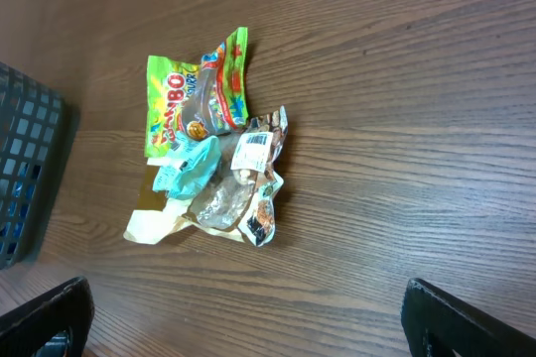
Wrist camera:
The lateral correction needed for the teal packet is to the left.
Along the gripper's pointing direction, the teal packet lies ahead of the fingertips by twenty centimetres.
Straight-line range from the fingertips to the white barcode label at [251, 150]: twenty-six centimetres.
